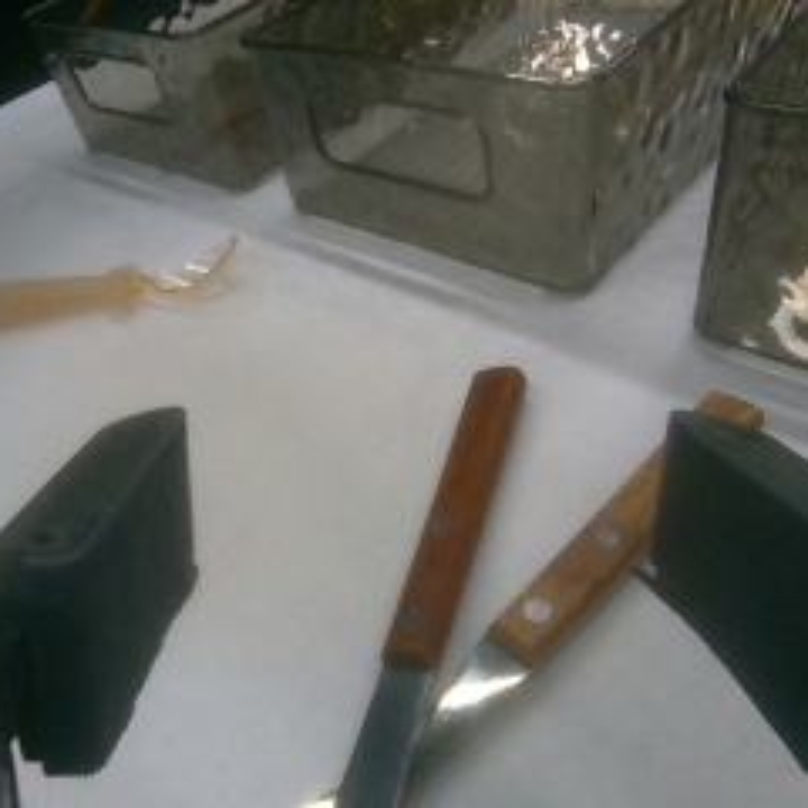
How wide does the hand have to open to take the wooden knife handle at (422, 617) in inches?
0.5 inches

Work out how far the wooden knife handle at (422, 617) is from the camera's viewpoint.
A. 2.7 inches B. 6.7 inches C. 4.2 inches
B. 6.7 inches

